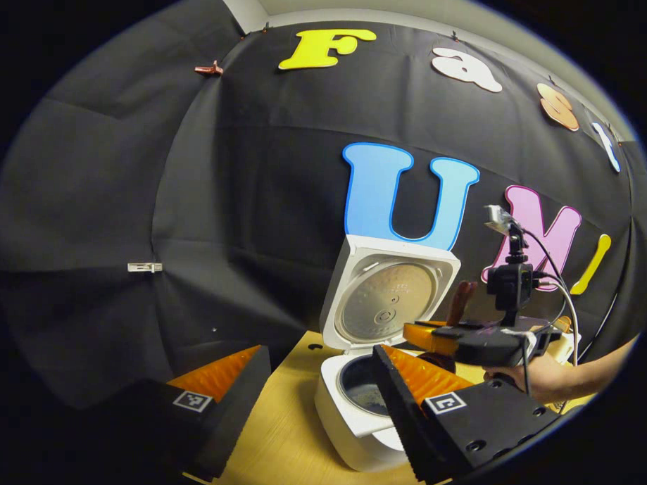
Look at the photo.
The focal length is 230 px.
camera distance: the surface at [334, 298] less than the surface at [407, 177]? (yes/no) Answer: yes
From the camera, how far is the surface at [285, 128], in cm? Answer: approx. 49.5 centimetres
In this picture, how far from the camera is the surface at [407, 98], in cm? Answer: approx. 42.4 centimetres
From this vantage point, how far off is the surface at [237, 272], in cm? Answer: approx. 63.1 centimetres
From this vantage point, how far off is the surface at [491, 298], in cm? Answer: approx. 48.1 centimetres
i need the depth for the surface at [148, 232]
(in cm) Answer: approx. 47.9 centimetres
